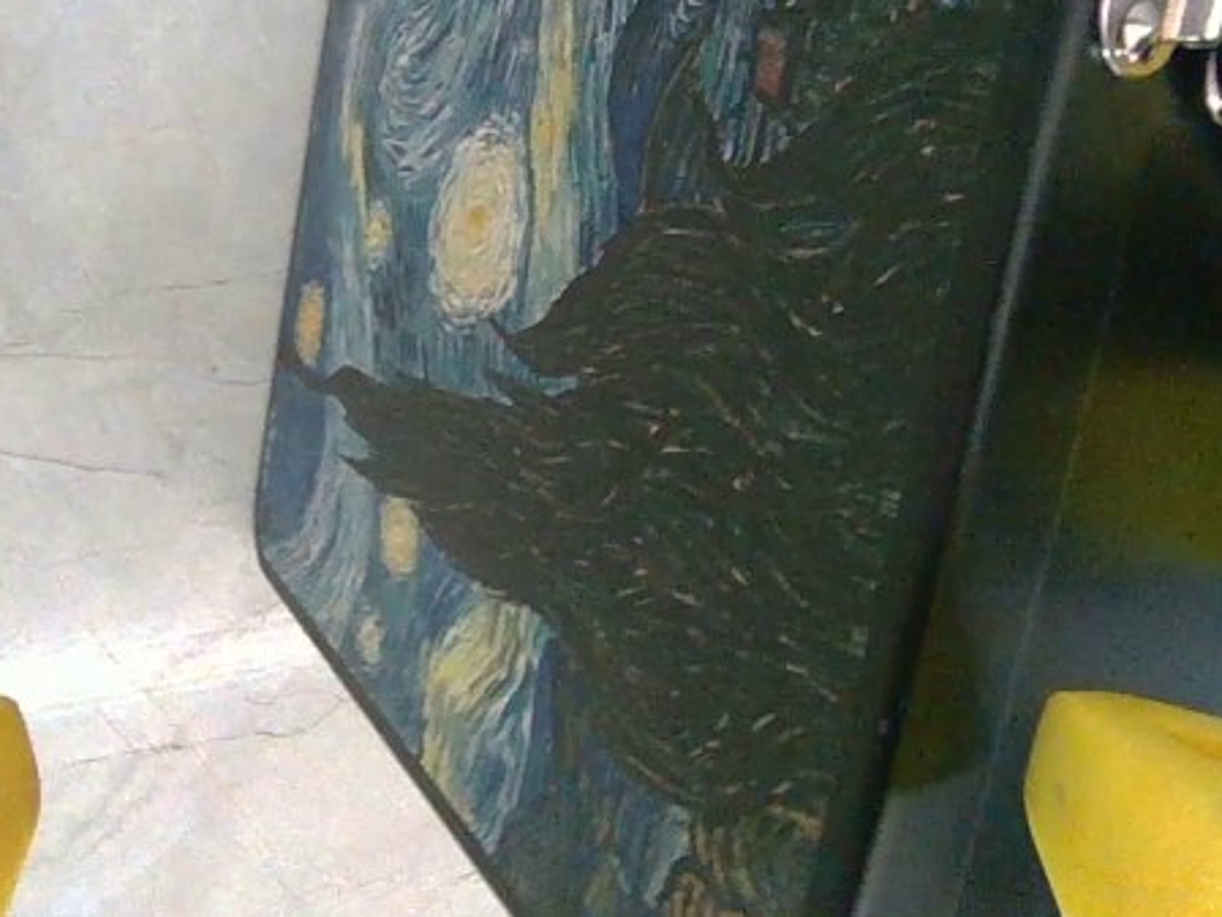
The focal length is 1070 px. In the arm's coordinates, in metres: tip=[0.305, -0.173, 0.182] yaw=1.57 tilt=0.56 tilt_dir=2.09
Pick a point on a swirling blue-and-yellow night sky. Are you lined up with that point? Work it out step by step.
Swirling blue-and-yellow night sky: pixel (676, 374)
Spot straight below the gripper: (172, 389)
Error right in the picture ≈ 0.028 m
Error up in the picture ≈ 0.027 m
Picture right, in the arm's axes = (cos(yaw), sin(yaw)) = (cos(1.57), sin(1.57)) = (0.001, 1.000)
Picture up, in the arm's axes = (-sin(yaw), cos(yaw)) = (-1.000, 0.001)
Move = error right × picture right + error up × picture up = 0.028 × (0.001, 1.000) + 0.027 × (-1.000, 0.001) = (-0.027, 0.028) m
Target = tip + move = (0.305, -0.173) + (-0.027, 0.028) = (0.278, -0.145) m
Length of the move = √((-0.027)² + 0.028²) = 0.039 m
Lined up (within 0.02 m)? 0.039 ≥ 0.02, so no
